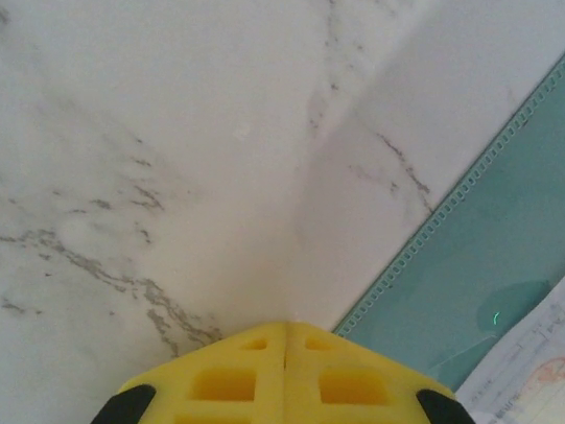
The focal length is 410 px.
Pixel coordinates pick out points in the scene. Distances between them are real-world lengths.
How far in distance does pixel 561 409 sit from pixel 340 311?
123mm

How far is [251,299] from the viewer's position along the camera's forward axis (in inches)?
3.30

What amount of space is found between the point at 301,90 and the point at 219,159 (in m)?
0.02

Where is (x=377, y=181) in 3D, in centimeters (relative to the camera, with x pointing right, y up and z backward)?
(1.9, 0.6, -8.4)

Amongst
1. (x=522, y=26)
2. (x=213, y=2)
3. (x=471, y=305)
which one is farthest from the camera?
(x=471, y=305)

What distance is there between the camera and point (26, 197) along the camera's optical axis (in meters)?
0.06

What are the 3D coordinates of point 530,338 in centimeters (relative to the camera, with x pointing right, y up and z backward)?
(7.8, -4.0, -12.7)

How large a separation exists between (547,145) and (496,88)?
0.080ft

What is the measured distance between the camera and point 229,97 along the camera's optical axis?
0.220 feet

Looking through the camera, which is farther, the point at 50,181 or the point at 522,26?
the point at 522,26

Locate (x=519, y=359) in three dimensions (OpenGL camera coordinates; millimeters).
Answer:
(76, -47, -129)

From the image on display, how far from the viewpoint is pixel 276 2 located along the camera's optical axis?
64mm

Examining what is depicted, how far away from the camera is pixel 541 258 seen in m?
0.11

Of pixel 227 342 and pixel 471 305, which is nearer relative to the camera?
pixel 227 342

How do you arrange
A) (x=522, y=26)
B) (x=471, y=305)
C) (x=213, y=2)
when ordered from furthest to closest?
(x=471, y=305) → (x=522, y=26) → (x=213, y=2)

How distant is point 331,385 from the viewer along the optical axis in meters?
0.07

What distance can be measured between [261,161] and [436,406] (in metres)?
0.05

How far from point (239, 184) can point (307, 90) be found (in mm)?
20

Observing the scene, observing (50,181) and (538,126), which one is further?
(538,126)

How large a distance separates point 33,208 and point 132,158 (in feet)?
0.06

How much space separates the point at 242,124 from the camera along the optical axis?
70 mm

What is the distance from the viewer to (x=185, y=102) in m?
0.07

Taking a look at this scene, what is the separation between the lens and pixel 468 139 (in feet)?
0.29
